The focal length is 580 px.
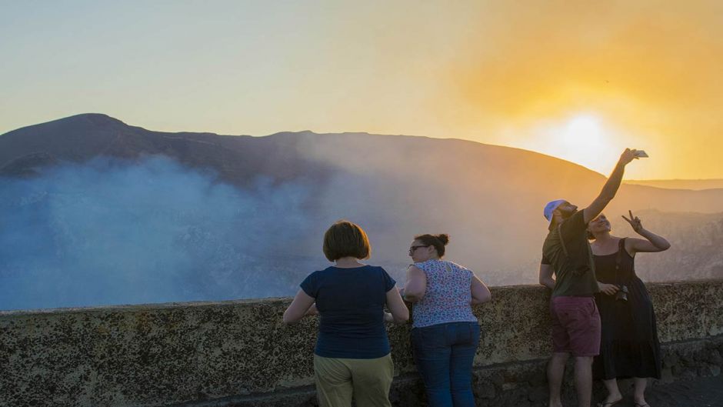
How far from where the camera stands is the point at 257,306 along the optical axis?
3.39 meters

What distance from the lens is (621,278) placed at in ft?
14.4

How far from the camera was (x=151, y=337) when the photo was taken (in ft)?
10.2

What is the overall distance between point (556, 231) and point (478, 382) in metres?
1.18

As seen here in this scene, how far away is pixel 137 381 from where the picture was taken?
306 centimetres

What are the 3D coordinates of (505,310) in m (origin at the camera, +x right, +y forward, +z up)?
(1.06, 4.28, -0.78)

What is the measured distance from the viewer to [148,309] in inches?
122

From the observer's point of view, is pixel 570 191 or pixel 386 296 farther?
pixel 570 191

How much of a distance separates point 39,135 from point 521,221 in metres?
32.1

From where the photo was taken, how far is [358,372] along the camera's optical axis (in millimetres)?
2781

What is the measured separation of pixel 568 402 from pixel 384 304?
2232 mm

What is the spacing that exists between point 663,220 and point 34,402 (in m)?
35.0

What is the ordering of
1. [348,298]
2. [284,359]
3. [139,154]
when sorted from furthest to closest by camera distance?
[139,154] → [284,359] → [348,298]

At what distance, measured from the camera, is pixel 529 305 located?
4414mm

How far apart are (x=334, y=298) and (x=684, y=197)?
83.4 metres

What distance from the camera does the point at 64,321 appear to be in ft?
9.59

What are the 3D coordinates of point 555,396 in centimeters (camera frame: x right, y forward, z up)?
(138, 414, -137)

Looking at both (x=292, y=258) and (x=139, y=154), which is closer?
(x=292, y=258)

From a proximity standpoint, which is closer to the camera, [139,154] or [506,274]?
[506,274]

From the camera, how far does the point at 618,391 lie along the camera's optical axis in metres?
4.31

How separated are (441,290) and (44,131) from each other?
40.7 meters

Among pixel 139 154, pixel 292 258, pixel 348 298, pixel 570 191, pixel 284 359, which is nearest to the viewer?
pixel 348 298

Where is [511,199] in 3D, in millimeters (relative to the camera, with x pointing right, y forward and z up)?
(11089, 43031, 284)
